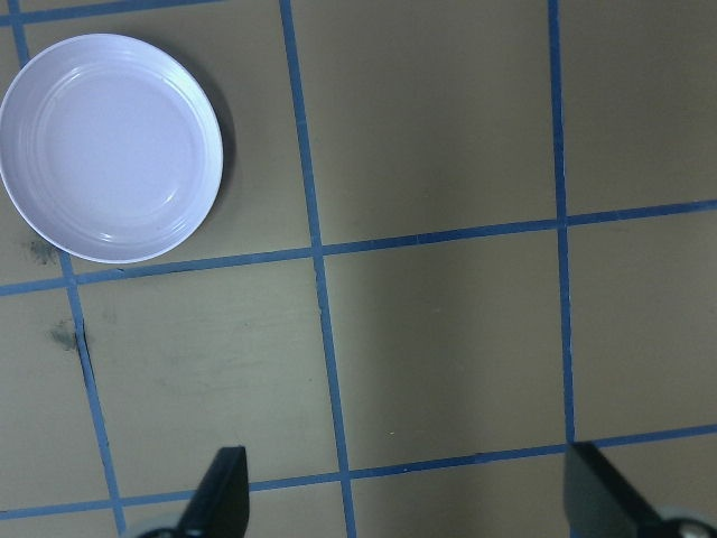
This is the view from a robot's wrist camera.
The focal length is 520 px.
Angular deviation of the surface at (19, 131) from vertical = 51°
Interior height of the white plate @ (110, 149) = 2.0 cm
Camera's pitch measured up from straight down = 10°
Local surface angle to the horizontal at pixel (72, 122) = 3°
